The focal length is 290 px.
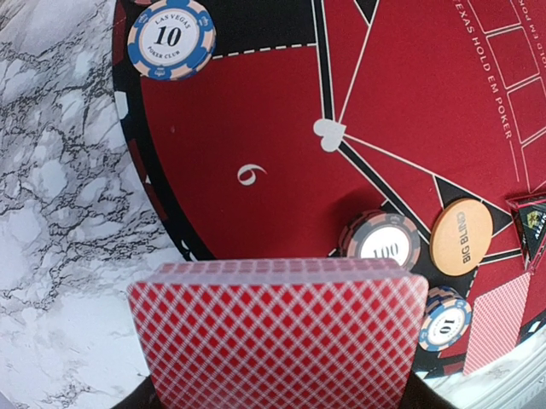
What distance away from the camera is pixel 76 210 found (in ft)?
0.454

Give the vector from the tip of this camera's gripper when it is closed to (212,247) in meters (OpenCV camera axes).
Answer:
(-0.035, -0.034, 0.053)

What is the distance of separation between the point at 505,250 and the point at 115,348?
280 millimetres

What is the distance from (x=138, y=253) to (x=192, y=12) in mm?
126

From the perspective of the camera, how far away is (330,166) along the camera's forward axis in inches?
5.45

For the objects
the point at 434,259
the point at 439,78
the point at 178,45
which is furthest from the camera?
the point at 434,259

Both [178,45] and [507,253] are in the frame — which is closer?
[178,45]

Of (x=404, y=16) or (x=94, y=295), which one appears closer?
(x=404, y=16)

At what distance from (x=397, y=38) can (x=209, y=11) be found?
9.7 centimetres

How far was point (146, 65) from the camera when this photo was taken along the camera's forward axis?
0.106 meters

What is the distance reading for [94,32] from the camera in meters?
0.115

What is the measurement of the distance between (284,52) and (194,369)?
0.132 m

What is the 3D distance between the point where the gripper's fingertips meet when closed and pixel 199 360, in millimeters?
45

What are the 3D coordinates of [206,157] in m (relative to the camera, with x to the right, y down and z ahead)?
(-0.034, -0.026, 0.134)

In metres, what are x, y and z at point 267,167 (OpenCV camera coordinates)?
(-0.005, -0.021, 0.137)

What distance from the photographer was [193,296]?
0.053 meters

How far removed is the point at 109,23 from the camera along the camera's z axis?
115mm

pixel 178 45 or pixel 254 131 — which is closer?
pixel 178 45

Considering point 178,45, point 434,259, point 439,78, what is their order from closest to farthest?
point 178,45
point 439,78
point 434,259

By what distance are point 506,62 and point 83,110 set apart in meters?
0.254

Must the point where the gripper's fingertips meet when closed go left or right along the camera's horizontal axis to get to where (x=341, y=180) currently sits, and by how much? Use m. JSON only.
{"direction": "right", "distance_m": 0.030}

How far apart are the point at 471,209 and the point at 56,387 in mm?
357

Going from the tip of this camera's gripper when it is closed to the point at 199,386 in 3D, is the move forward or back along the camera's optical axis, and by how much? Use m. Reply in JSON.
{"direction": "back", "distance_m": 0.035}

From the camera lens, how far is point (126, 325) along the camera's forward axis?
0.158 m

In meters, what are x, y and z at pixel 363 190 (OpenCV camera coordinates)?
(0.043, -0.010, 0.142)

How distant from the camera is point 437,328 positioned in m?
0.147

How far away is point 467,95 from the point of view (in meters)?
0.132
